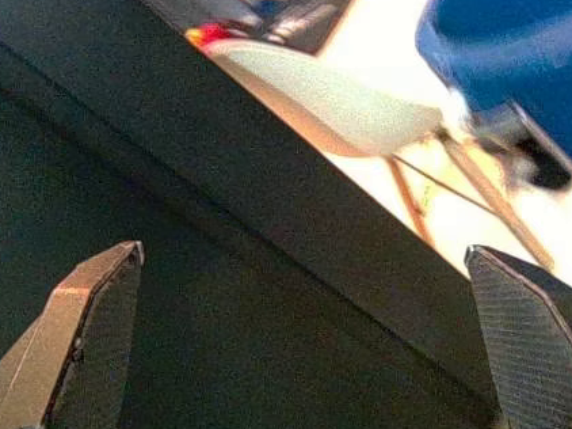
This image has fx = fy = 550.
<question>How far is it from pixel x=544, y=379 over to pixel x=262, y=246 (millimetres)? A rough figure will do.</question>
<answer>713 mm.</answer>
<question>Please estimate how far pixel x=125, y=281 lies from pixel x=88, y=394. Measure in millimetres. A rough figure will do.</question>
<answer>23 mm.</answer>
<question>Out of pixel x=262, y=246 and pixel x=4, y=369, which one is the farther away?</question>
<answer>Pixel x=262, y=246.</answer>
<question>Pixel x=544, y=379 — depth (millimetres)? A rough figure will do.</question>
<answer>85 mm.</answer>
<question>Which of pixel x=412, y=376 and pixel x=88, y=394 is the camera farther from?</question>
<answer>Pixel x=412, y=376.</answer>
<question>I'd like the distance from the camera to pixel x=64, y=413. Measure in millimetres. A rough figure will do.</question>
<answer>71 mm.</answer>
